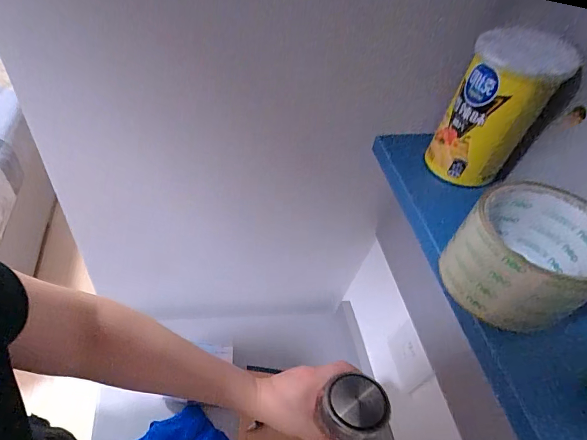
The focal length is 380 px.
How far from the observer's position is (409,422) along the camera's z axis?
0.55 metres

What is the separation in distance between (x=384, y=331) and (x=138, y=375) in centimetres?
58.2

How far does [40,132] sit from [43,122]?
0.068 ft

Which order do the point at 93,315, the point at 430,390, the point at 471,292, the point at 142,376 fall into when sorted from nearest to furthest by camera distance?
the point at 471,292 → the point at 93,315 → the point at 142,376 → the point at 430,390

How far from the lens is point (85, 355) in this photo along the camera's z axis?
351 mm

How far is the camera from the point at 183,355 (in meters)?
0.40

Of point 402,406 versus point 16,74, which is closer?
point 16,74

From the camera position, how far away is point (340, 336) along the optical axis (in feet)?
2.76

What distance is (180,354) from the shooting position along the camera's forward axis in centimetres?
39.7

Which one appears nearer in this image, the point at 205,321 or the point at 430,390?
the point at 430,390

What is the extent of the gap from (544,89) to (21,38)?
41.8 centimetres

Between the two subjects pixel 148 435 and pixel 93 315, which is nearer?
pixel 93 315

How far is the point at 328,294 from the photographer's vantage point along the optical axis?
2.599 feet

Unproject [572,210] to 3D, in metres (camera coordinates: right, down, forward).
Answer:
(0.189, -0.004, 0.297)

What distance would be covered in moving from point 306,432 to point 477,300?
261 millimetres

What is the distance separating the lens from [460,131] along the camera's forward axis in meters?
0.36

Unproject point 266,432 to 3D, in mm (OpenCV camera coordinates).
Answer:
(-47, 364, 612)

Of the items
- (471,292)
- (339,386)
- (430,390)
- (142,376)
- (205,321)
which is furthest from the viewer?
(205,321)

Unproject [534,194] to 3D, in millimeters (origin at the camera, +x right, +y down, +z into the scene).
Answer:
(167, -16, 303)

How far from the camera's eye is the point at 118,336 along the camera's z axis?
362 millimetres

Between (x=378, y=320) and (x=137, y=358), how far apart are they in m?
0.57

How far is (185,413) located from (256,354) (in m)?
0.24

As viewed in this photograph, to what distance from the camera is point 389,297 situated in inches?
31.27
